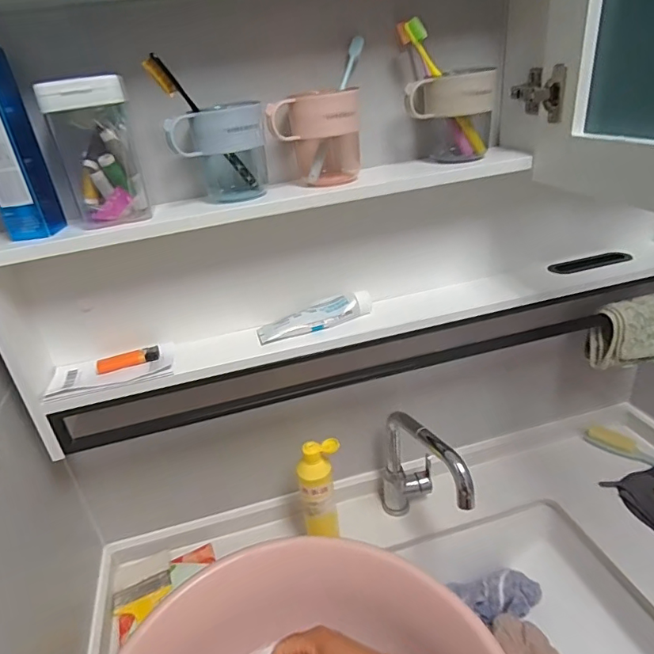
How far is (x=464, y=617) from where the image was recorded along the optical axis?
0.517 metres

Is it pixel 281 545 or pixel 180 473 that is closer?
pixel 281 545

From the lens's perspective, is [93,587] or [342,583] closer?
[342,583]

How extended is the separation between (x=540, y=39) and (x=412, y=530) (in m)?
0.760

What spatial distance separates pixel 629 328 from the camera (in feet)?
2.461

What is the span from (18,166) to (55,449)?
1.136ft

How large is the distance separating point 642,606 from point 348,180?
2.402ft

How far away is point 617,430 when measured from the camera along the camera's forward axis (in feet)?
3.151

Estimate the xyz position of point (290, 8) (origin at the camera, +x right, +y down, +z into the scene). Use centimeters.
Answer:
(-4.6, -39.5, 57.7)

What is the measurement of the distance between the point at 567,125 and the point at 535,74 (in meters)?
0.098

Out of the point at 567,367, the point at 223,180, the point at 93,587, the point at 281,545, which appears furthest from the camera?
the point at 567,367

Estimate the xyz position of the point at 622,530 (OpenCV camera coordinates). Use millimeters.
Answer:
(476, 329, 800)

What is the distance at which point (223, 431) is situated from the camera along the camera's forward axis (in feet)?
2.782

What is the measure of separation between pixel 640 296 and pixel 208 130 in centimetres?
69.1

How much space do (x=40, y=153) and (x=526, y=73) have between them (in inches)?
23.08

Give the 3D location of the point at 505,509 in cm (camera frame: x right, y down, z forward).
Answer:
(32.6, 33.6, 89.5)

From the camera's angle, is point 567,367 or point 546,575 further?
point 567,367

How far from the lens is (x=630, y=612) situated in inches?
28.76

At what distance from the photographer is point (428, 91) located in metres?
0.583

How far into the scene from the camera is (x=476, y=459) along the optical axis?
3.066 ft

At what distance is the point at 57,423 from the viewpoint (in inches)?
22.97

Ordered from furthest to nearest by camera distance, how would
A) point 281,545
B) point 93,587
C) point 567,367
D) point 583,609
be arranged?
point 567,367 > point 583,609 > point 93,587 > point 281,545

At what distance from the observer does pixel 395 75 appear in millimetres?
604
